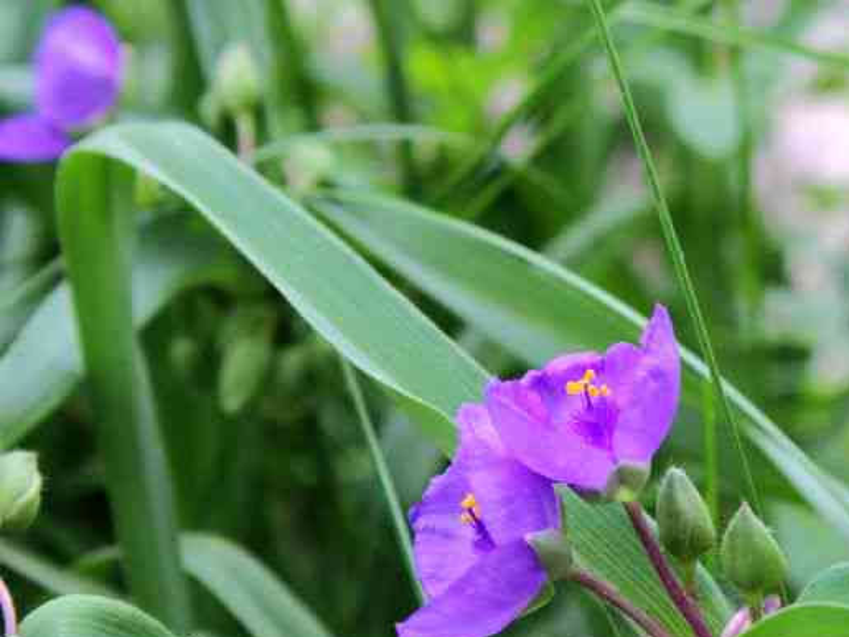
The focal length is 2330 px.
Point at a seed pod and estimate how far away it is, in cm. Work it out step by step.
Position in the image: (683, 519)
Edges: (671, 467), (694, 561)
Size in pixels = sqrt((694 - 671)^2 + (561 - 467)^2) = 97 px
True size ≈ 1.1 cm
Depth = focal length * true size / size in pixels = 2330 * 1.1 / 97 = 26.4 cm
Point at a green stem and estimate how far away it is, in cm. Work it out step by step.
Position in the image: (383, 477)
Edges: (342, 357), (422, 599)
Size in pixels = sqrt((422 - 342)^2 + (599 - 357)^2) = 255 px
True size ≈ 3.2 cm
Depth = focal length * true size / size in pixels = 2330 * 3.2 / 255 = 29.2 cm
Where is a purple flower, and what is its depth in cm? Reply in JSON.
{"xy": [477, 540], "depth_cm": 27.1}
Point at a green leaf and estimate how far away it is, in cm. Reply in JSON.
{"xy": [566, 324], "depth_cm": 33.0}
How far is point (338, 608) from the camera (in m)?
0.452
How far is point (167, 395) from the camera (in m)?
0.424
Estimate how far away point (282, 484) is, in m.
0.452
